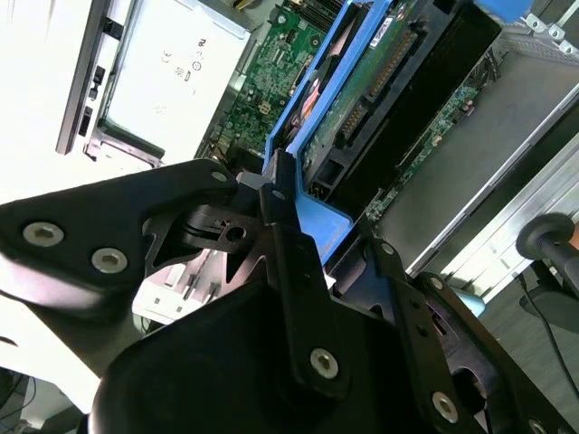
- line length the point at column 291, row 63 to the blue bracket near column 312, row 218: 13 inches
- depth to the point at column 445, row 183: 15 inches
- spatial distance the point at column 24, row 172 to the point at column 445, row 183: 16 inches
